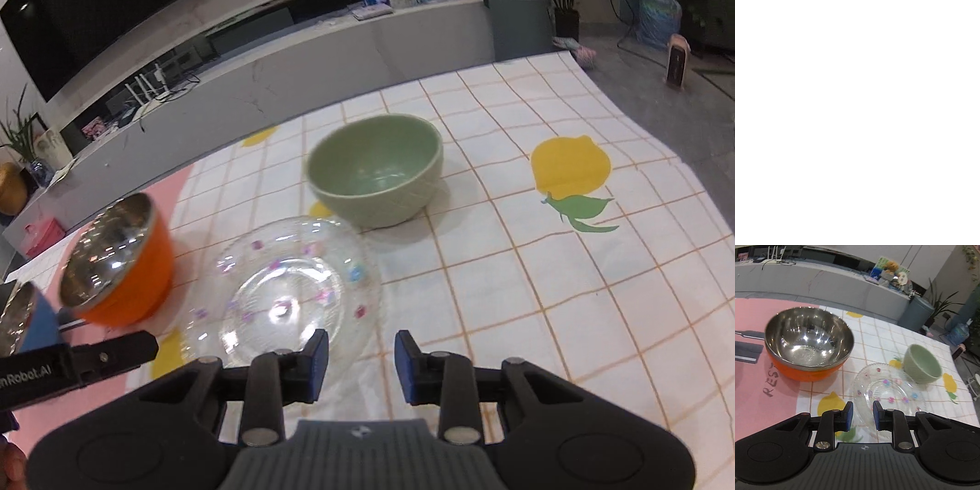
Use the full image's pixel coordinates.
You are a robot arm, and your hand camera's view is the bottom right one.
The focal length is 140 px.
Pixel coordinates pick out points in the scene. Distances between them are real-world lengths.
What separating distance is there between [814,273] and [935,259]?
1429 mm

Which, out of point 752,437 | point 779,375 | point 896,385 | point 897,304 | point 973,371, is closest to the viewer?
point 752,437

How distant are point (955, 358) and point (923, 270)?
123.2cm

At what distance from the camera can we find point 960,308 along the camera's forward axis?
1704 millimetres

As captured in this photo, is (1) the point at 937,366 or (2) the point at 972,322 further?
(2) the point at 972,322

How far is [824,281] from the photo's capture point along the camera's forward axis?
113.8cm

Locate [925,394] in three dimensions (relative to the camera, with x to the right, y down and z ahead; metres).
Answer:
(0.161, 0.063, 0.303)

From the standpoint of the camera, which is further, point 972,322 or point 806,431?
point 972,322

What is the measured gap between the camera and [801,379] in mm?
180

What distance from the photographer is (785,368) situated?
0.155m

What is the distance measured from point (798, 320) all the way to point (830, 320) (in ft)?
0.179

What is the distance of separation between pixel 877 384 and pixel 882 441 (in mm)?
109

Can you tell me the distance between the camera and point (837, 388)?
0.759 ft

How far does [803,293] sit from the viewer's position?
1.189 m

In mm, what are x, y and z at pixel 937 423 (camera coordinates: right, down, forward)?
(54, 38, 79)

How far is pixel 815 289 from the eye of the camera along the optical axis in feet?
3.897

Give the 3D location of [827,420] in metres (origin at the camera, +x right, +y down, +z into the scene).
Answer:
(-0.020, 0.034, 0.086)

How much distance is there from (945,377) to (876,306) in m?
1.242

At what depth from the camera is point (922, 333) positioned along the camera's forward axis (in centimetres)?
154.2

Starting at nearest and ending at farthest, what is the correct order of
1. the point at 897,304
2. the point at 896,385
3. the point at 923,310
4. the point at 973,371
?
the point at 896,385 → the point at 923,310 → the point at 897,304 → the point at 973,371

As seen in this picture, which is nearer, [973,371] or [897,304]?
[897,304]

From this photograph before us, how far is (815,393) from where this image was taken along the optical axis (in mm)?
210

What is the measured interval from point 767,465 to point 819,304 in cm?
138.3
